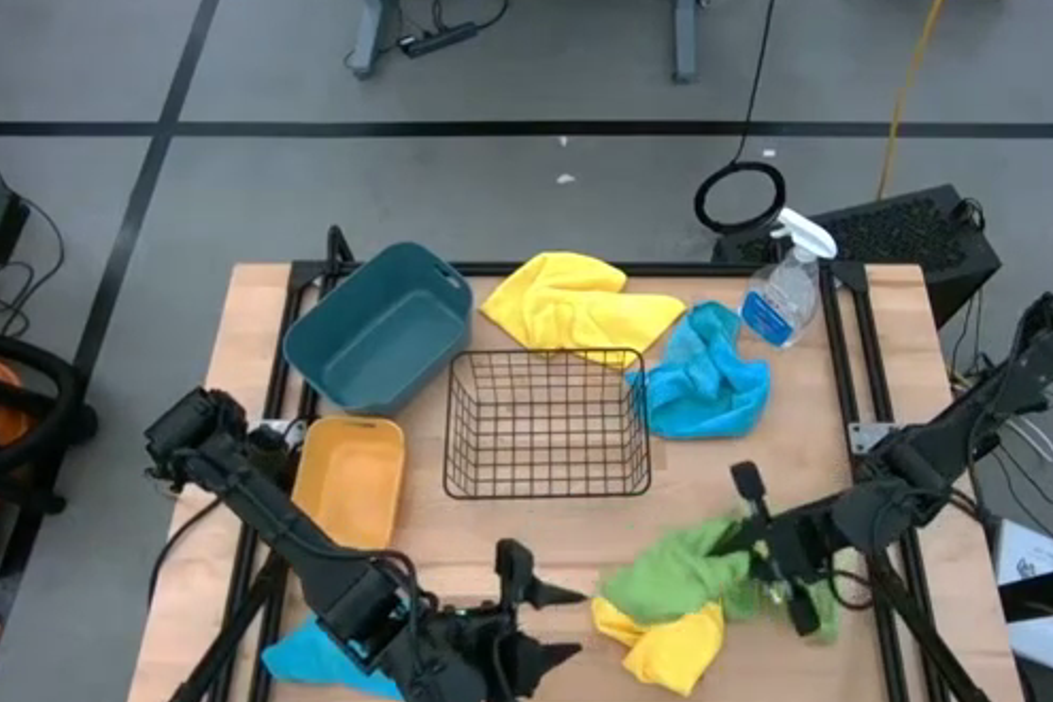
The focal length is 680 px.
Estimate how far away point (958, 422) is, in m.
0.69
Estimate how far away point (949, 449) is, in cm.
68.4
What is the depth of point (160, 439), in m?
0.65
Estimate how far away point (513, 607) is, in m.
0.67
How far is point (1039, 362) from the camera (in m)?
0.68
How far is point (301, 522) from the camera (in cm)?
60.5
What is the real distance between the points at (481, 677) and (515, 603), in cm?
7.7
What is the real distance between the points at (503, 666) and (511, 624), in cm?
3.8
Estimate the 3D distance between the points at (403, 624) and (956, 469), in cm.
55.3
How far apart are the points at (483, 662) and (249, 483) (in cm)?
26.6
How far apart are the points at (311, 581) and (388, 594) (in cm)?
6.7
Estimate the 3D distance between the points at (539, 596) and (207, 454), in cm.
33.2
